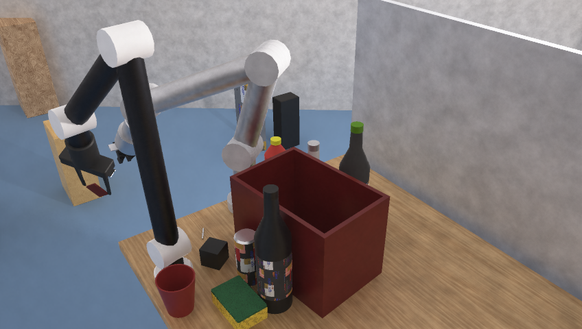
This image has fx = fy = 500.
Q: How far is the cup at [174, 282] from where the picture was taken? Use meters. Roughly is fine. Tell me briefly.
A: Depth: 1.1 meters.
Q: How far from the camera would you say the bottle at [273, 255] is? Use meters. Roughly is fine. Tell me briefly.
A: The camera is 1.0 meters from the bottle at [273, 255].
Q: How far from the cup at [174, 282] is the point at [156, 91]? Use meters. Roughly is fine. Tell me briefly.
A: It's about 0.5 meters.
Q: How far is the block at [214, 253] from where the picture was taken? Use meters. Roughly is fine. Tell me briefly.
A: Maybe 1.2 meters.
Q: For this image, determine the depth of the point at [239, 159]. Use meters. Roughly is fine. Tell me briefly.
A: Approximately 1.3 meters.
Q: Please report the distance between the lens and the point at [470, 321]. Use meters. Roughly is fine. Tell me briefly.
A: Somewhere near 1.0 meters.
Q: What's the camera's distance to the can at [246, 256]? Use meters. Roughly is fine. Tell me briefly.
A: 1.1 meters.
